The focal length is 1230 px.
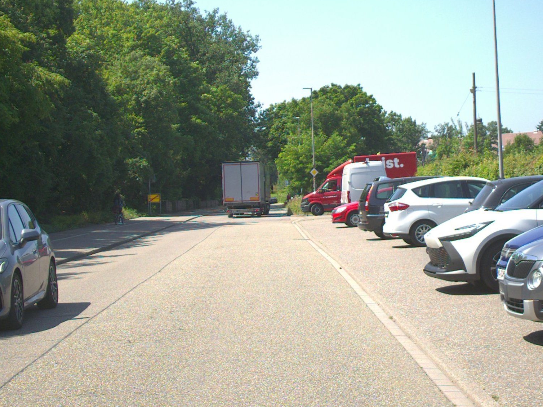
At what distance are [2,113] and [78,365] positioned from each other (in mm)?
32482

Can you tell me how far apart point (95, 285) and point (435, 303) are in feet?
23.7

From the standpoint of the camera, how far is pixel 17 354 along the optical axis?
12.0 m

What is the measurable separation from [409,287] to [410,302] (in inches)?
85.7

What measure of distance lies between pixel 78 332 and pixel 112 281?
841cm

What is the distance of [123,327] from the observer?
13891 mm

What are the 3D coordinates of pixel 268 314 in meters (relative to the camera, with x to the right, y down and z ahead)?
(-0.04, 1.36, 15.20)

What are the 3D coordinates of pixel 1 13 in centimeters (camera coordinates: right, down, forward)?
(-992, -695, 4561)

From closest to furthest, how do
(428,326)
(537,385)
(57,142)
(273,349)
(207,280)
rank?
(537,385) < (273,349) < (428,326) < (207,280) < (57,142)

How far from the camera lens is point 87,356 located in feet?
37.7

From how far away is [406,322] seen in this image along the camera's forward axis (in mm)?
14253

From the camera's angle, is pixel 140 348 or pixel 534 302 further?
pixel 140 348

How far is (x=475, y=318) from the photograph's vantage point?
14027 mm

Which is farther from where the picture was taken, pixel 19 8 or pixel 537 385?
pixel 19 8

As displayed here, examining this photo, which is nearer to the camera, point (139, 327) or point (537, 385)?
point (537, 385)

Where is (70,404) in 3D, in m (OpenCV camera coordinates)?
(-1.45, 1.44, 8.92)

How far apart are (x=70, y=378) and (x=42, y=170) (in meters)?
46.7

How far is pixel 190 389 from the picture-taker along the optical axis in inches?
378

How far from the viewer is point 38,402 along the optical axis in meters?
8.86

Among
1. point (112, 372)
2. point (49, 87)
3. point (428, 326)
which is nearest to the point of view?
point (112, 372)

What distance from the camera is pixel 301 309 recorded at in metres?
15.8

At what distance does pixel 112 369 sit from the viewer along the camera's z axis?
35.3ft

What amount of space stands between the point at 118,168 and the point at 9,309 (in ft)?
188
